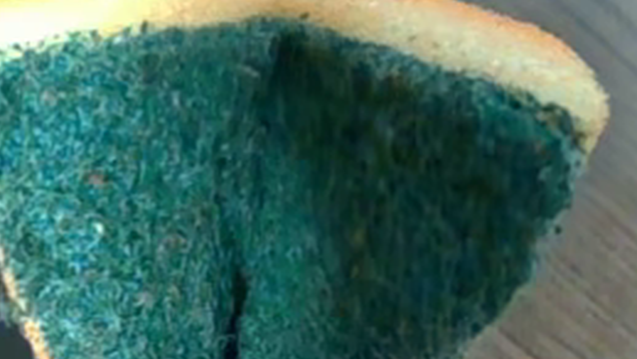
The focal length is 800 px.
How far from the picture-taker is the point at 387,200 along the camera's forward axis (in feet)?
0.212

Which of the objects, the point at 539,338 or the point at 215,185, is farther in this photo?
the point at 539,338

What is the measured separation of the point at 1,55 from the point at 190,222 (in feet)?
0.065

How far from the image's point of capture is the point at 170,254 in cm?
6.4

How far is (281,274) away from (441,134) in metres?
0.017

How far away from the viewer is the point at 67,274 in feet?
0.208

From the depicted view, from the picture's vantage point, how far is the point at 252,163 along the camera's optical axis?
6.5 cm

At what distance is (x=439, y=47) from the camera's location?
0.063m

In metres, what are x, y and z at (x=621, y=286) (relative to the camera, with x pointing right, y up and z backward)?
(0.116, -0.042, -0.324)

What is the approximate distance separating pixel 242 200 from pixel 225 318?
0.033 ft

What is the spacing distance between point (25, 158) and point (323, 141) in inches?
0.93

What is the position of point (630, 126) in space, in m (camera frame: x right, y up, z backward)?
(0.126, 0.021, -0.344)

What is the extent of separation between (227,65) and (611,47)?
320 millimetres

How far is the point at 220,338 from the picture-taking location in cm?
6.7

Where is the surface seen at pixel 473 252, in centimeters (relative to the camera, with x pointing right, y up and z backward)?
(1.2, -0.6, -6.5)

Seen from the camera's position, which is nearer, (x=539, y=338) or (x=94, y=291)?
(x=94, y=291)

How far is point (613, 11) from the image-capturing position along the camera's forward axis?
358 mm

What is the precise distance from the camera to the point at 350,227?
66 millimetres

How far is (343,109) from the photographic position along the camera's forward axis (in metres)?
0.064

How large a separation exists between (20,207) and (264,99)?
0.85 inches

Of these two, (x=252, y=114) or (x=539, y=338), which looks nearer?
(x=252, y=114)
